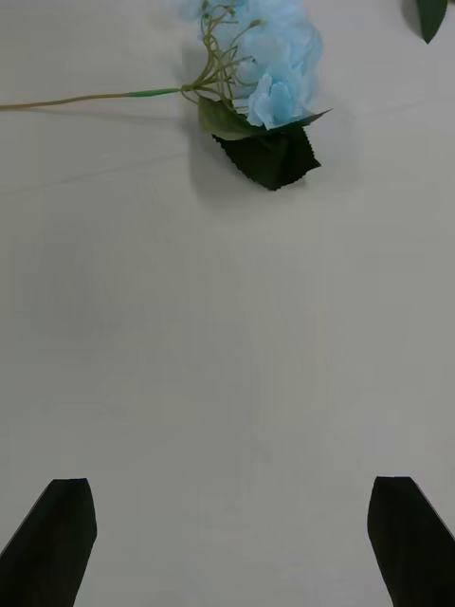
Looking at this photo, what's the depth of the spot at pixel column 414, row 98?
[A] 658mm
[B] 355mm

[B]

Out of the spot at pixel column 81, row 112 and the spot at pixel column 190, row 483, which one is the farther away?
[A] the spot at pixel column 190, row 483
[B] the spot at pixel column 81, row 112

[B]

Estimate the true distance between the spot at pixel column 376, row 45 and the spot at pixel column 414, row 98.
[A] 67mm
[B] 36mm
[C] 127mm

[A]

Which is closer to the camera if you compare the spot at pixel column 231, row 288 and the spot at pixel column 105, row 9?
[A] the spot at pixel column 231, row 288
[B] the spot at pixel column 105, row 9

[A]

